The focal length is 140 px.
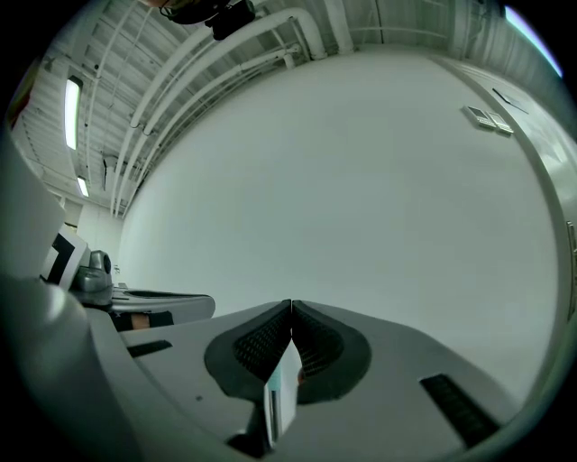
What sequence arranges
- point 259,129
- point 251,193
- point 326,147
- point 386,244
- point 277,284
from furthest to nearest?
1. point 259,129
2. point 251,193
3. point 326,147
4. point 277,284
5. point 386,244

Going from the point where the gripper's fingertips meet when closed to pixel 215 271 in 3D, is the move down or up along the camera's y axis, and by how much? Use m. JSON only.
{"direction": "down", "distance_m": 0.045}

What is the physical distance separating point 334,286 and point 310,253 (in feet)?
0.214

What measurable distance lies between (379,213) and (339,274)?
0.116 metres

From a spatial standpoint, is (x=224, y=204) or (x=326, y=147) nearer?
(x=326, y=147)

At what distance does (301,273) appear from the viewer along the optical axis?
8.54 inches

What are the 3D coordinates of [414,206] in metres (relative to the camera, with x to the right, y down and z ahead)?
(0.202, -0.039, 0.172)

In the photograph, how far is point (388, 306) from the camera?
0.155 meters

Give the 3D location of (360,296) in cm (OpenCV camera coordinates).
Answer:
(10.3, 9.6, 17.4)

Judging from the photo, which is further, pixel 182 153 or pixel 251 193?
pixel 182 153

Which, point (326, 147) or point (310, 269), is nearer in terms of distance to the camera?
point (310, 269)

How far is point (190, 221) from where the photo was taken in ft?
1.349

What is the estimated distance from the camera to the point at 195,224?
15.40 inches

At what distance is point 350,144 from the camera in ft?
0.807

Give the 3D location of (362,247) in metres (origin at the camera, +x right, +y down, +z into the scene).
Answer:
(0.112, 0.026, 0.191)

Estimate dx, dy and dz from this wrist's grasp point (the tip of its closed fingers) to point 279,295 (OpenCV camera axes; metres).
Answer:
(-0.011, 0.060, 0.115)

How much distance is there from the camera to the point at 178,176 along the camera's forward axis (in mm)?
614

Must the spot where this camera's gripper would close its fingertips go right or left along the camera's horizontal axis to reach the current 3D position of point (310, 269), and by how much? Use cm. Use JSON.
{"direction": "right", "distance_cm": 4.2}

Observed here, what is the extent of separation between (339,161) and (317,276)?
0.721 ft

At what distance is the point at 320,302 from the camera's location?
193 millimetres

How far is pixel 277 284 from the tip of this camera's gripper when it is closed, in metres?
0.129

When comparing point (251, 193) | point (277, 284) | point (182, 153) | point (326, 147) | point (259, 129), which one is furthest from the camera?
point (182, 153)

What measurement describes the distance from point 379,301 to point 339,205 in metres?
0.164

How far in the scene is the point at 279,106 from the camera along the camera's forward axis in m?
0.406

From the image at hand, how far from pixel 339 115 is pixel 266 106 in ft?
1.157

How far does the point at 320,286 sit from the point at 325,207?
5.16 inches

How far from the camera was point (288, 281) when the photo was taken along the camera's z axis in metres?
0.223
